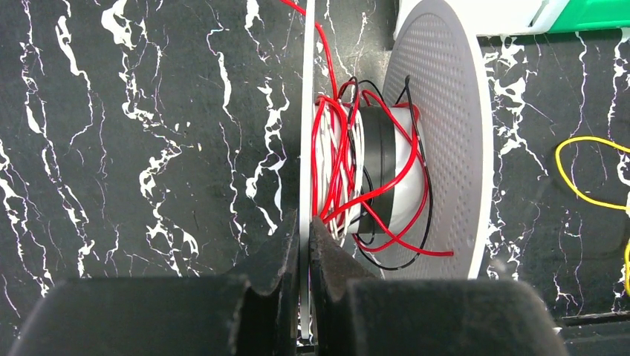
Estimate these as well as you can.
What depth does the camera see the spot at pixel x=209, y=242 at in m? 0.332m
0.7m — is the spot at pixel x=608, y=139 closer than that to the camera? yes
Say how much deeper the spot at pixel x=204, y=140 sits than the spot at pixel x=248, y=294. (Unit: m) 0.269m
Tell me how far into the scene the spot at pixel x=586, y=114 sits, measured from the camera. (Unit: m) 0.291m
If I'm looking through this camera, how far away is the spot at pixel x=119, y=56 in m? 0.298m
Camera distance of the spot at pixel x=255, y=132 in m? 0.307m
